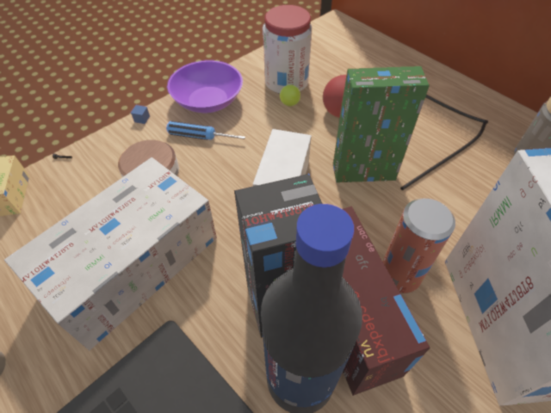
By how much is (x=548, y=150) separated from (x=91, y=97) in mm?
1704

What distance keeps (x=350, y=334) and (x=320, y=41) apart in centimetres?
71.5

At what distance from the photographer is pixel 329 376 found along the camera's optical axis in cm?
32.4

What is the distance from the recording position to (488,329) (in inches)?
17.67

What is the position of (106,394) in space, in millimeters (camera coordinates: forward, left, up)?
(438, 180, -200)

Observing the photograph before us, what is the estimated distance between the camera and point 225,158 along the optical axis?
658 millimetres

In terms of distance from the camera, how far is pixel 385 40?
0.86 meters

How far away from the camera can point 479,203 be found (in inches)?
23.69

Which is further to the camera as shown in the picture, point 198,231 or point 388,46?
point 388,46

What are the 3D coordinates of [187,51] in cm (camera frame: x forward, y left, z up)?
(188.8, 40.5, 71.3)

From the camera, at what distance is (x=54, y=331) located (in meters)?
0.49

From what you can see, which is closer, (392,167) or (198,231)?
(198,231)

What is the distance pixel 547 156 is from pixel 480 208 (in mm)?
92

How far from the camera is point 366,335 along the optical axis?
383 millimetres

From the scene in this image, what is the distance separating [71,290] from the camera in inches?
16.88

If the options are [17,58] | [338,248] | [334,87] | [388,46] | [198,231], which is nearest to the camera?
[338,248]

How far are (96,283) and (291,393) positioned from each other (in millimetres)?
229

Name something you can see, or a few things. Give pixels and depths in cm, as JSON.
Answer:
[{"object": "jar", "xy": [287, 47], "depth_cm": 67.1}, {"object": "screwdriver", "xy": [195, 131], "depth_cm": 67.0}]
